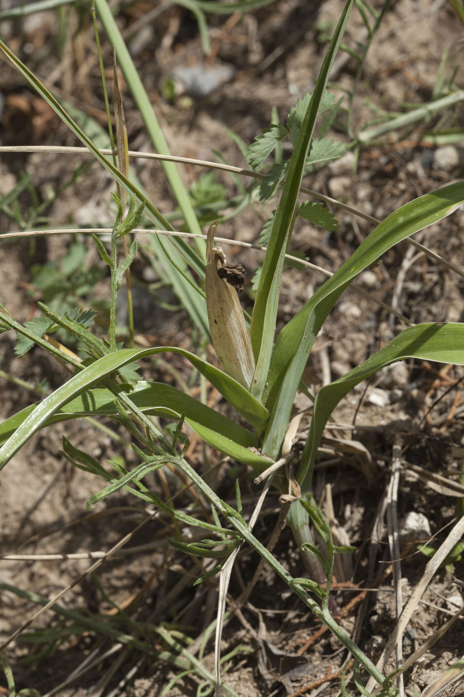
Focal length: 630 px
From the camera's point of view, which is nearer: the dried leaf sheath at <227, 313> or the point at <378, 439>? The closer one is the dried leaf sheath at <227, 313>.
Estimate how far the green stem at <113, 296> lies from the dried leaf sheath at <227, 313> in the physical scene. The distance is about 3.6 centimetres.
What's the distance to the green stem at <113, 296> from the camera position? It's 17.0 centimetres away.
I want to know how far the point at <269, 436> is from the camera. 19.8 centimetres, roughly.
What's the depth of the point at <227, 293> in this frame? Estimated at 18.7 centimetres.
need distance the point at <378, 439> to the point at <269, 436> I get 6.5 centimetres.
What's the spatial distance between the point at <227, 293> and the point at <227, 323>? Straight line: 0.9 centimetres.
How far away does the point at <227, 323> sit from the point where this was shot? The camera is 19.0 centimetres from the point at <227, 323>.
